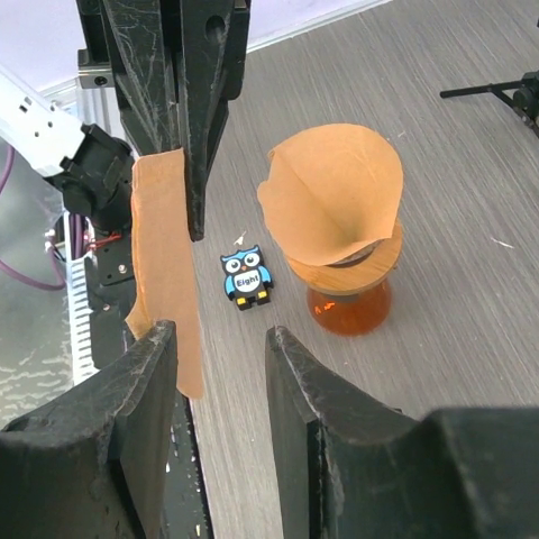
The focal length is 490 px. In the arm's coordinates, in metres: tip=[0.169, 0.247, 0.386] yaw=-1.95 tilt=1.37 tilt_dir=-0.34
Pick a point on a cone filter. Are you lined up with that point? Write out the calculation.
Cone filter: at (332, 193)
Spot straight below the gripper: (306, 472)
Offset right in the image ≈ 0.048 m
Offset up in the image ≈ 0.193 m
Image right, in the arm's axes = (cos(yaw), sin(yaw)) = (cos(-1.95), sin(-1.95)) = (-0.370, -0.929)
Image up, in the arm's axes = (-sin(yaw), cos(yaw)) = (0.929, -0.370)
Move = offset right × image right + offset up × image up = 0.048 × (-0.370, -0.929) + 0.193 × (0.929, -0.370) = (0.162, -0.116) m
Goal = tip + move = (0.169, 0.247) + (0.162, -0.116) = (0.331, 0.131) m
Distance to move = √(0.162² + (-0.116)²) = 0.199 m
Lined up (within 0.02 m)? 0.199 ≥ 0.02, so no
